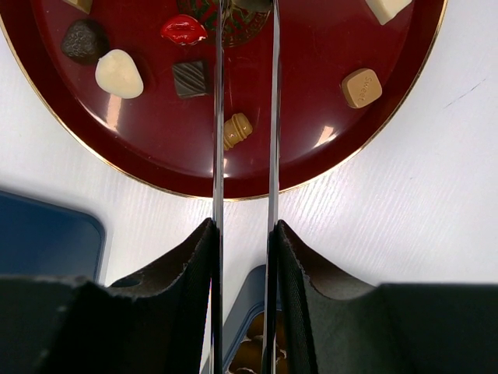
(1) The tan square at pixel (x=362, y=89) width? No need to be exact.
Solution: 0.03 m
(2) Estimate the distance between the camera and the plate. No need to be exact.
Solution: 0.25 m
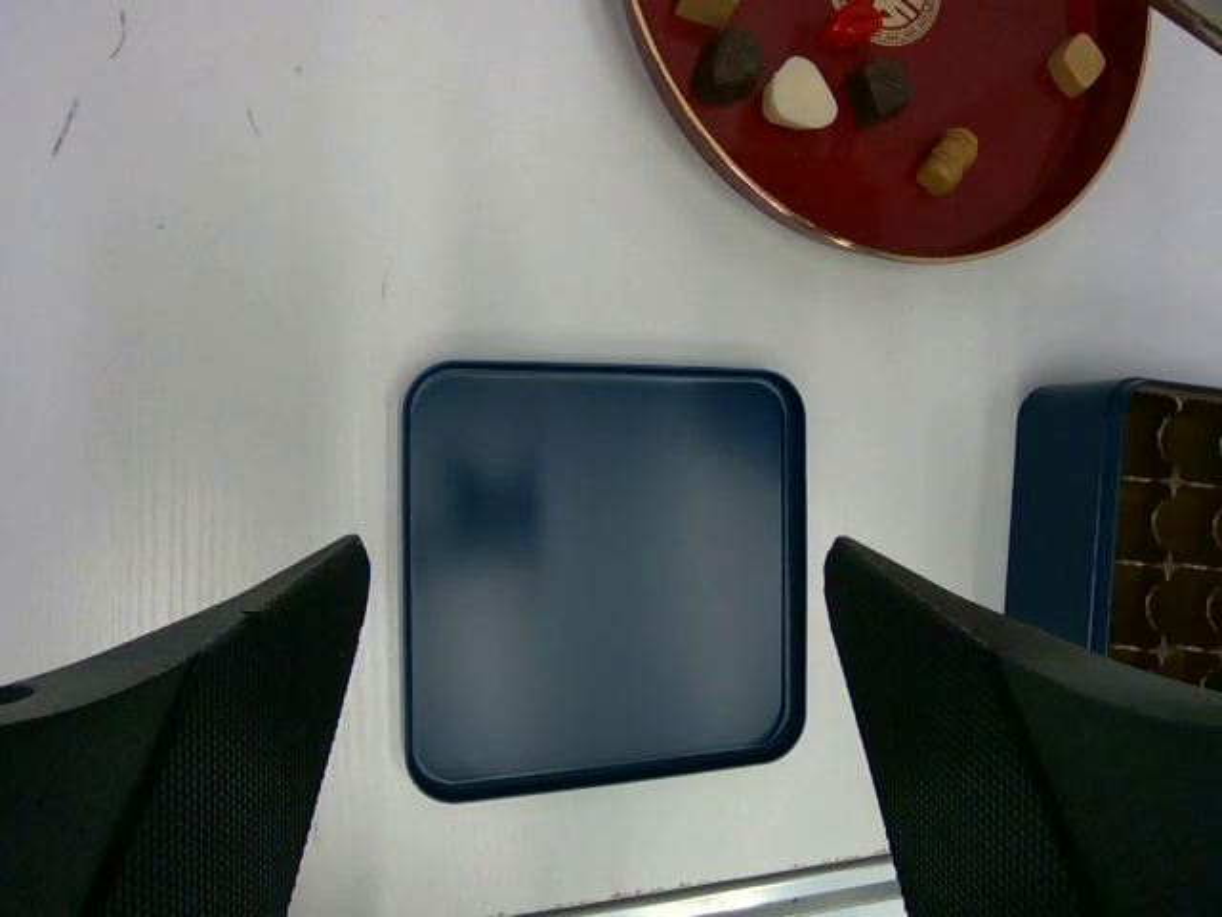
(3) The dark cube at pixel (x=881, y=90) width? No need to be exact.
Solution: 0.03 m
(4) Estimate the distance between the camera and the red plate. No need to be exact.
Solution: 0.37 m
